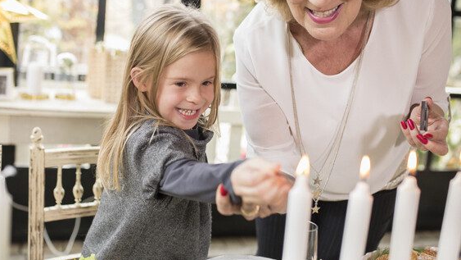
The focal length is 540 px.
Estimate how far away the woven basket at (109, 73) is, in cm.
258.6
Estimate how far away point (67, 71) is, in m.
2.666
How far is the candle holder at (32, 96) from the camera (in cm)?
251.8
